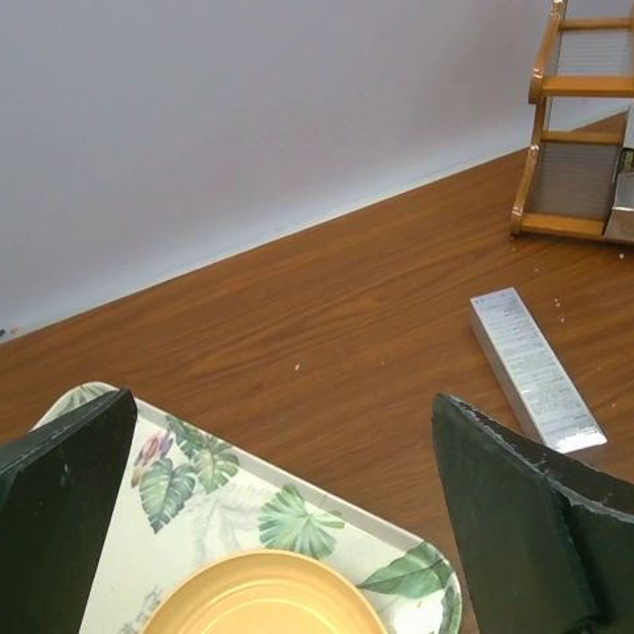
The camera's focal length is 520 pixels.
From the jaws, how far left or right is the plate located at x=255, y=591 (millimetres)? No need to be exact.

Probably 32 mm to the left.

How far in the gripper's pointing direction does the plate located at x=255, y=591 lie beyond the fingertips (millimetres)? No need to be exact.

25 mm ahead.

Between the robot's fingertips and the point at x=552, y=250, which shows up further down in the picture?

The robot's fingertips are further down in the picture.

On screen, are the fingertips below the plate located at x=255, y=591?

No.

